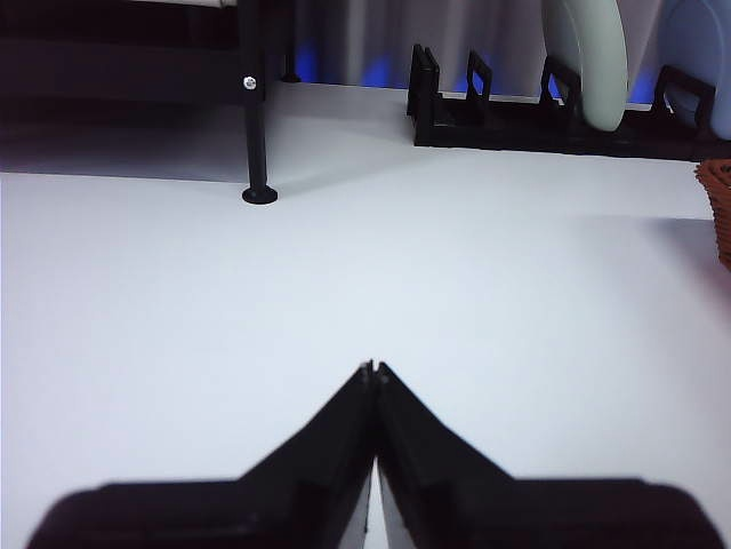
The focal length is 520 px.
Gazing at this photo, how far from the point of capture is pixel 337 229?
0.402 m

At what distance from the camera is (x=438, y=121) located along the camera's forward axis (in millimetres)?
560

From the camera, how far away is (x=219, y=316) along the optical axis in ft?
1.017

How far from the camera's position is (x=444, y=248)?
38.8 centimetres

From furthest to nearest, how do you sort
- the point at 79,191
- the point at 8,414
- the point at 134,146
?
1. the point at 134,146
2. the point at 79,191
3. the point at 8,414

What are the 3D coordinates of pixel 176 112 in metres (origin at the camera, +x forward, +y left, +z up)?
(0.585, 0.222, 0.183)

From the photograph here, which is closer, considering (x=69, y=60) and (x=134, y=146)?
(x=69, y=60)

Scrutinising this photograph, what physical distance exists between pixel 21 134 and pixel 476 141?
45.8 cm

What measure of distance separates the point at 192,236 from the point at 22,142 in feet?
0.822

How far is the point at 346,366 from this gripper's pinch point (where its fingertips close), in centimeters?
15.3

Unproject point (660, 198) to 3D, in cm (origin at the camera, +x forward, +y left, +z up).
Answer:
(48.5, -26.6, 7.1)

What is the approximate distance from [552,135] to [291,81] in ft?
1.230

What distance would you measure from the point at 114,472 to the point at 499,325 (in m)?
0.218

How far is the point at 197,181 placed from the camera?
453mm

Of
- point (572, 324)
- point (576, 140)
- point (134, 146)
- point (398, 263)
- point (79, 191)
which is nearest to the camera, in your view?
point (572, 324)

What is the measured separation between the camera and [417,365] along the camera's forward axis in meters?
0.287

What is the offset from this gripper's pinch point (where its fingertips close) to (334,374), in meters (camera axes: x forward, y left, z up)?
(0.145, 0.021, -0.026)

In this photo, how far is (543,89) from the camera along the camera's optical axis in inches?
25.11

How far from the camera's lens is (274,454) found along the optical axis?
0.086m

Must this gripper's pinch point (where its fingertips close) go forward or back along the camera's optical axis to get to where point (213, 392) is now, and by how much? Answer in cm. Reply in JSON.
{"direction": "forward", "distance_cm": 12.9}

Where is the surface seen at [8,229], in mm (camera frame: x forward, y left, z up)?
(372, 261, 33)

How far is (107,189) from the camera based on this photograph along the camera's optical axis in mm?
430

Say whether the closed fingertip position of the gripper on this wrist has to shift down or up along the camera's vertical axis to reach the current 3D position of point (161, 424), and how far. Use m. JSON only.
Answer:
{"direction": "down", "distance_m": 0.043}

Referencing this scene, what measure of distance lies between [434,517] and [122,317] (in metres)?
0.284

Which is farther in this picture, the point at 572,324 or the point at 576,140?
the point at 576,140

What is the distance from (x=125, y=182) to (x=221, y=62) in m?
0.153

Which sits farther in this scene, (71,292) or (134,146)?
(134,146)
